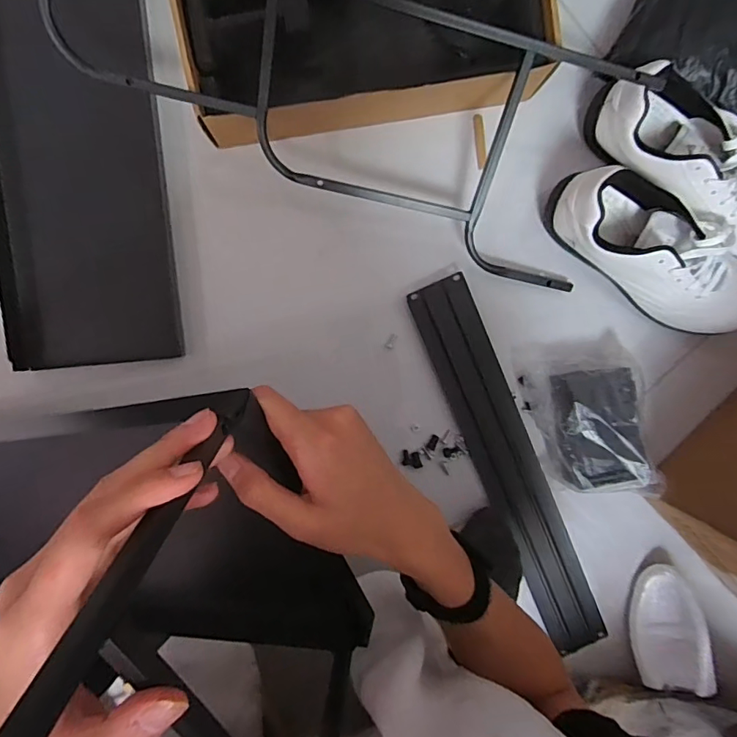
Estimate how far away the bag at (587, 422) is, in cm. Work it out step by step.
Endpoints: (569, 341), (601, 492)
Physical span ≈ 17.5 cm
Apparent span = √((601 - 569)² + (492 - 341)²) = 154 px
Focal length ≈ 500 px
Depth = focal length · physical span / apparent span = 500 · 17.5 / 154 = 56.8 cm
